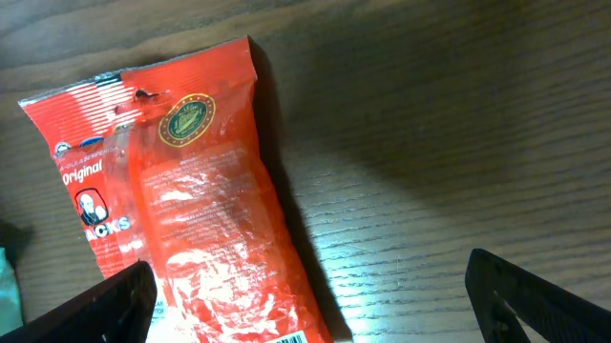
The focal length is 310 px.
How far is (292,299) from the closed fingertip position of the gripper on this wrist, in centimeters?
3.9

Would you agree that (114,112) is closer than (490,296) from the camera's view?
No

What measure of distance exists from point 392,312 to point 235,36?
15.2 cm

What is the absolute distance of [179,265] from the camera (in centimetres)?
12.9

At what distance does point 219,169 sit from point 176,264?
44 millimetres

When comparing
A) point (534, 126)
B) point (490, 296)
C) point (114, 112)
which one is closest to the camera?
point (490, 296)

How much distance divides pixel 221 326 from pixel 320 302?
0.05 metres

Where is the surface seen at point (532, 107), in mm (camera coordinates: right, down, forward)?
(93, -26, 125)

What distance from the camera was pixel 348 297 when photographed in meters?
0.15

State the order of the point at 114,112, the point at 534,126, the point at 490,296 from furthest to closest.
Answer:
1. the point at 114,112
2. the point at 534,126
3. the point at 490,296

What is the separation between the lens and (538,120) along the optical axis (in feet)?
0.41

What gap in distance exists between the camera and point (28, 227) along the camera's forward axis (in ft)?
0.63

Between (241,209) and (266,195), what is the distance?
1.2cm

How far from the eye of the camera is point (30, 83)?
182 mm

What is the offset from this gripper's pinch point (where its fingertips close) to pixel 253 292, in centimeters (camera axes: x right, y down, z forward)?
(-2.0, 1.6, 3.3)

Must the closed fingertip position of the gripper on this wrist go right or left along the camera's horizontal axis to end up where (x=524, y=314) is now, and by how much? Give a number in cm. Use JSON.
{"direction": "right", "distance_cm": 5.2}

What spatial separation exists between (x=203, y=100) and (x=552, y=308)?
13.7cm

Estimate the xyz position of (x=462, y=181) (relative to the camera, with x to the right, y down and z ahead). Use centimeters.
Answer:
(6.9, 0.5, 13.3)

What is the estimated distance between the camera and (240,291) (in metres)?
0.13

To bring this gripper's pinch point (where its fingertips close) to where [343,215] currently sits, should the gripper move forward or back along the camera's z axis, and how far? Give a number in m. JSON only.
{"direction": "forward", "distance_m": 0.052}

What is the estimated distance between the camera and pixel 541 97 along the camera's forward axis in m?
0.12

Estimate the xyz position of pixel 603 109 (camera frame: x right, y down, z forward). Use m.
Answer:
(0.117, -0.024, 0.119)

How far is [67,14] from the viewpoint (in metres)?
0.17

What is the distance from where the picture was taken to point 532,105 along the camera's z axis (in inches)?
4.91

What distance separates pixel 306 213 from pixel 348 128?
46mm

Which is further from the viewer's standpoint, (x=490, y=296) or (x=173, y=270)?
(x=173, y=270)

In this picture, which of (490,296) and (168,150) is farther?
(168,150)
